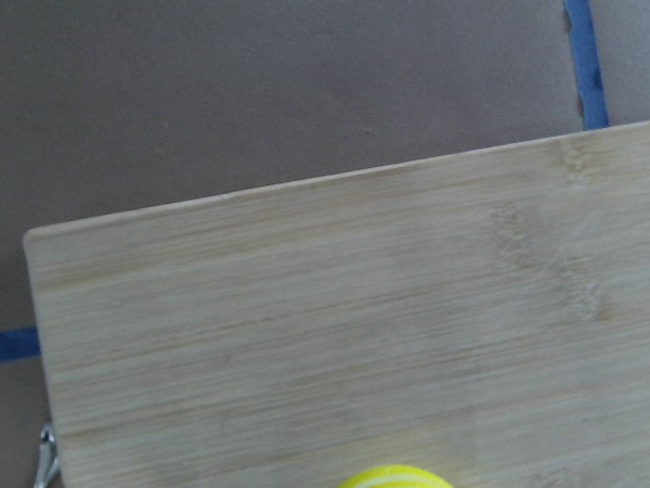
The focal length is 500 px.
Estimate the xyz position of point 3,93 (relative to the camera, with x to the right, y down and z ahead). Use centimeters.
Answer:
(-11.9, -5.6, 18.4)

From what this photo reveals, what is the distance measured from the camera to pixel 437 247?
0.180 metres

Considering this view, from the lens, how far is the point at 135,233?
6.75 inches

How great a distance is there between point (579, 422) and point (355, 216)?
0.362 feet

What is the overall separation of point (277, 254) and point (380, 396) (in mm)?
62

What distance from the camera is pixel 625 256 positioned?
0.608ft

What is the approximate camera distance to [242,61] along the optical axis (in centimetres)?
19.2

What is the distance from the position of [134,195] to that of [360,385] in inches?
4.27

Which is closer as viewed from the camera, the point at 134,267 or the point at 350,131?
the point at 134,267

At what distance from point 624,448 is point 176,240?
7.02 inches

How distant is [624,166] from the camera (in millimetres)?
187

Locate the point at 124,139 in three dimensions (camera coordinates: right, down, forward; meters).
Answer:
(-0.076, -0.039, 0.188)

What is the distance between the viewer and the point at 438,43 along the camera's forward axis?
7.79 inches

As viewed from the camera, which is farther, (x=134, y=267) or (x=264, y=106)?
(x=264, y=106)

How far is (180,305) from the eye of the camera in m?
0.172

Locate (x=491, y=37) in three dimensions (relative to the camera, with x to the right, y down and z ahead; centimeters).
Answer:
(6.6, -8.2, 19.9)

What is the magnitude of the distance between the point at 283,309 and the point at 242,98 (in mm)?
83

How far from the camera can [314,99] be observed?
0.195 metres

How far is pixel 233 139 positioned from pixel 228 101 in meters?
0.015

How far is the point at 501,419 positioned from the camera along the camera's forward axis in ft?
0.590
